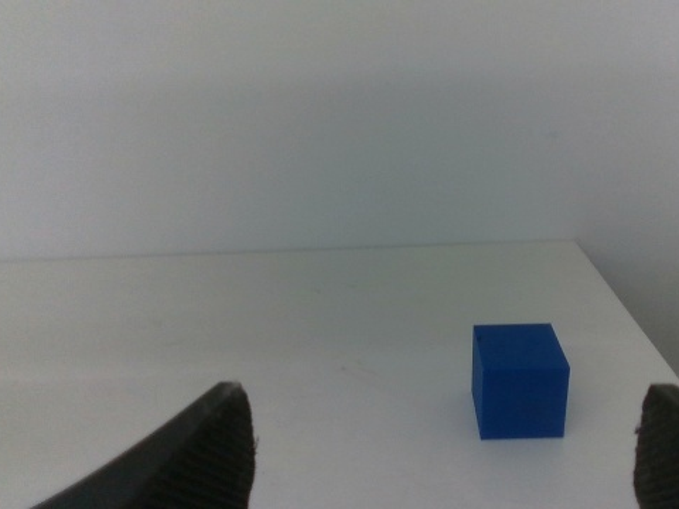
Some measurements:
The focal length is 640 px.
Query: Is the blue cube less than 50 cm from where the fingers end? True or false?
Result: true
